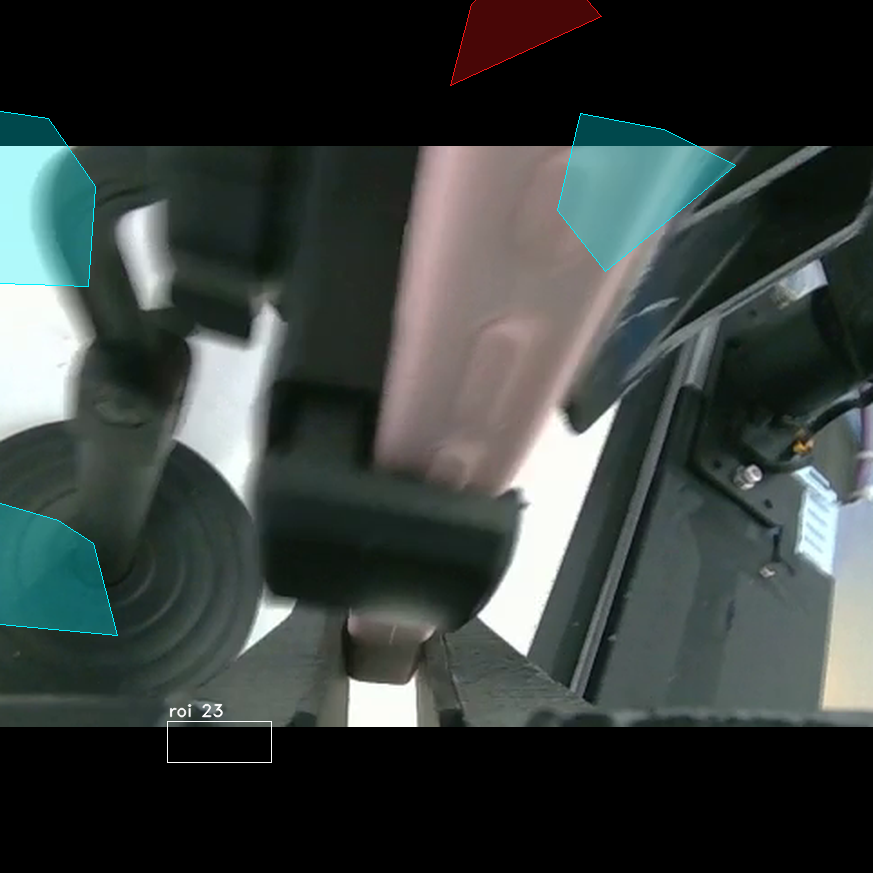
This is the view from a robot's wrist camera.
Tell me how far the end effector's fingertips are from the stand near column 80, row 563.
5.0 inches
